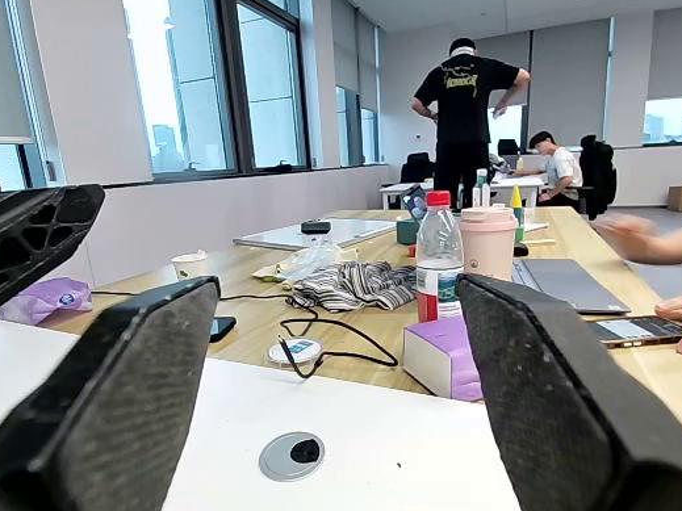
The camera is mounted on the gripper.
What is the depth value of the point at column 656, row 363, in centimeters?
Estimated at 48.8 cm.
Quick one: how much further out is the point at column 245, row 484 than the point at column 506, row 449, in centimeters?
About 26.1 cm.
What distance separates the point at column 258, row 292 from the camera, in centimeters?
Maybe 86.3 cm.
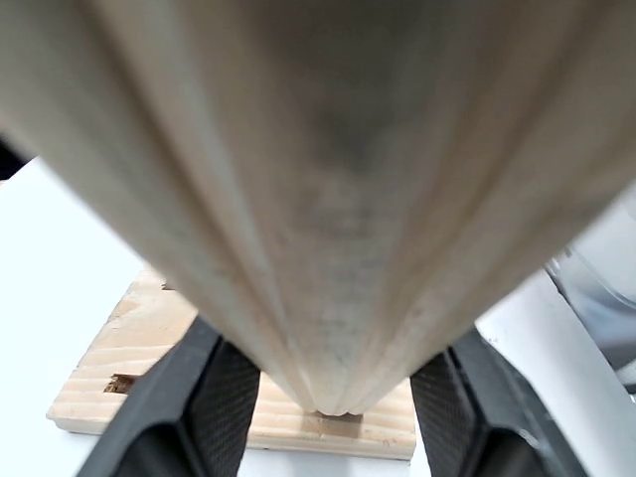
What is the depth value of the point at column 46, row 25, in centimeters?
Estimated at 2.8 cm.
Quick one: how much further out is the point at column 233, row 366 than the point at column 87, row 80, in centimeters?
About 3.4 cm.
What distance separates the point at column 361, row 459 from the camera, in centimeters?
Maybe 15.7 cm.
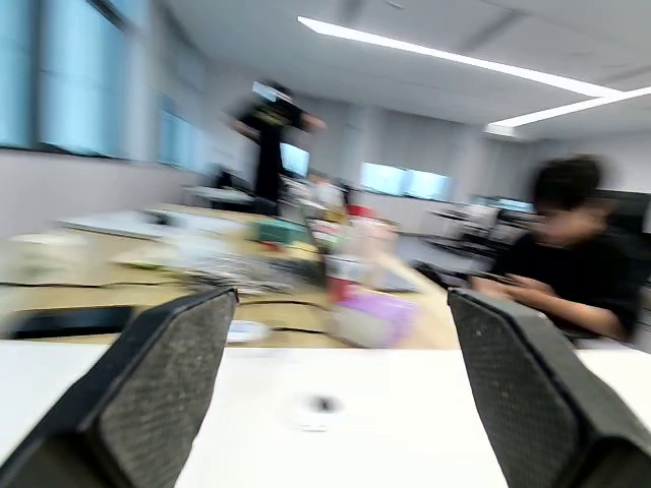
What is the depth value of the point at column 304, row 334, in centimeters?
Estimated at 46.3 cm.
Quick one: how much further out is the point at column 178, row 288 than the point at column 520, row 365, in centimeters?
About 48.3 cm.
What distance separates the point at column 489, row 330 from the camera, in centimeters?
Maybe 7.3 cm.
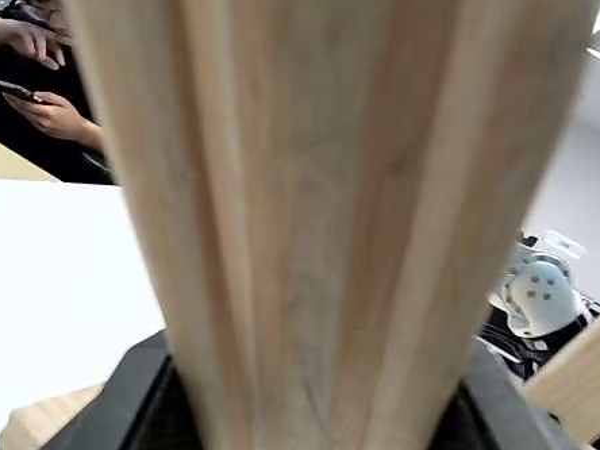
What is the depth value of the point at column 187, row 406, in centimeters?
Estimated at 6.9 cm.
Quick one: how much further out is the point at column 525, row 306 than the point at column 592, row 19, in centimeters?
About 28.1 cm.
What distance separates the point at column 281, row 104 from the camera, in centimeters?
Maybe 3.8 cm.
